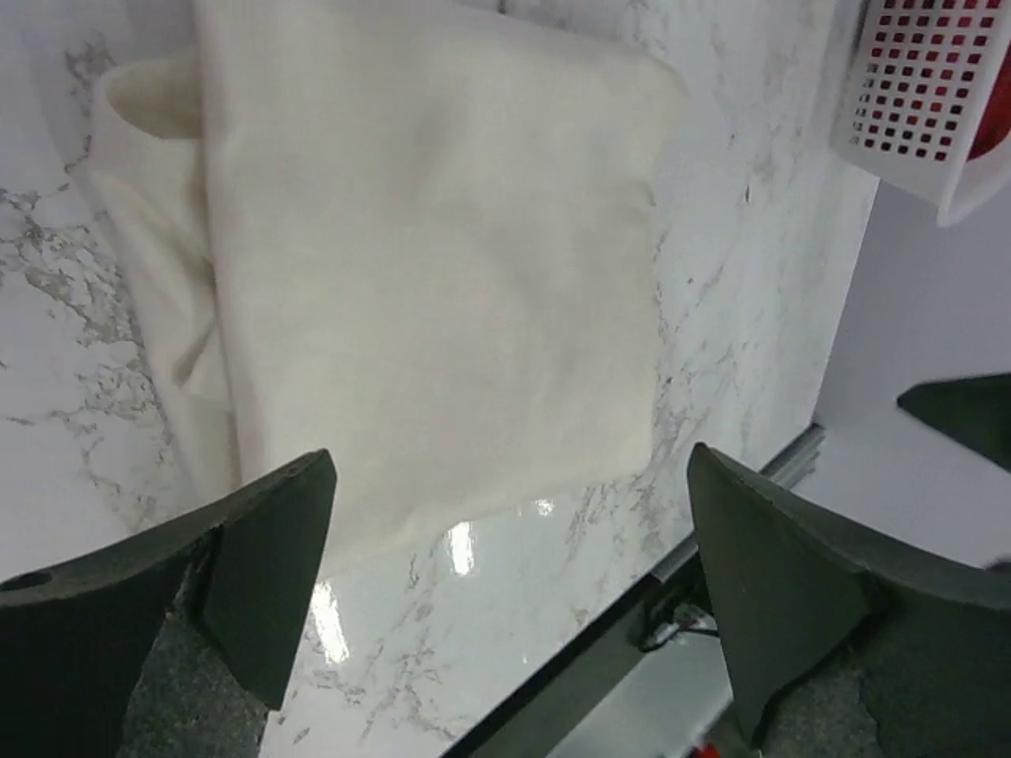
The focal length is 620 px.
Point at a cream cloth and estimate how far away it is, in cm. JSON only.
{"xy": [419, 267], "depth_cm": 23.0}
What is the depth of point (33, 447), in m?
0.196
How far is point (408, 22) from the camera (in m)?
0.193
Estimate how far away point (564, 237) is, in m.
0.271
